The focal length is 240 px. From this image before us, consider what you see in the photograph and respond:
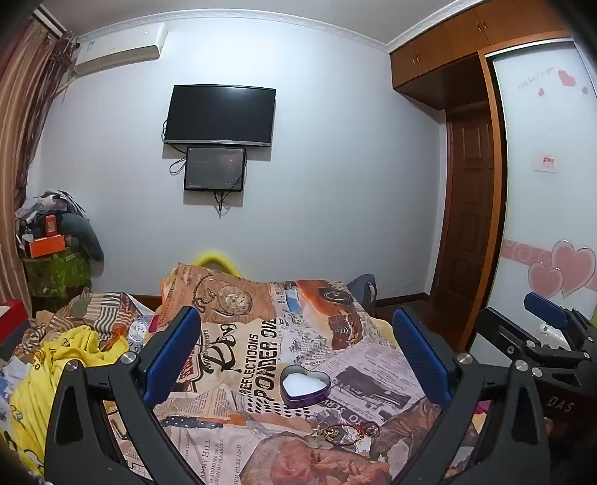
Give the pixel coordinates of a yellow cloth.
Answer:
[66,356]

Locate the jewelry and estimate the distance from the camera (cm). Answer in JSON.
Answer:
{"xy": [344, 431], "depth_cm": 28.9}

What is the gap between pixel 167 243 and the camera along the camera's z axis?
1.442 metres

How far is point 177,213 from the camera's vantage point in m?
1.429

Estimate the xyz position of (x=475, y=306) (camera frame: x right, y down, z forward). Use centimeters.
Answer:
(101.6, 36.7, 103.0)

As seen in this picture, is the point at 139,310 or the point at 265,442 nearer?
the point at 265,442

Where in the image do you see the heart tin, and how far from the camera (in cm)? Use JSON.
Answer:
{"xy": [304, 386], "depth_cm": 39.4}

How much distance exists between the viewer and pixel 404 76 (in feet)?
4.881

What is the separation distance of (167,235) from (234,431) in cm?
146.6

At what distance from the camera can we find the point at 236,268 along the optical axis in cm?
161.8

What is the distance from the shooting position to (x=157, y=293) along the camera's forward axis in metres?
1.478

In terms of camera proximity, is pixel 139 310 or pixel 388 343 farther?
pixel 139 310

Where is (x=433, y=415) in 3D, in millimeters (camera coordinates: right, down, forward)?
(249, 318, 289)

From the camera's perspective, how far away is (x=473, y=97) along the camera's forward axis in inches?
51.44

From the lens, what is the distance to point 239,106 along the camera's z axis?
133.7 centimetres

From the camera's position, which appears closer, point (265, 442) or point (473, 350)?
point (265, 442)

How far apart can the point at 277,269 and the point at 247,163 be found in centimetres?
78.5

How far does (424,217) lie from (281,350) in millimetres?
2026

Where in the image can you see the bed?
(239, 454)

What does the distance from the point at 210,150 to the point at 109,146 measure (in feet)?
2.650

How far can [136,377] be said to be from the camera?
59 millimetres
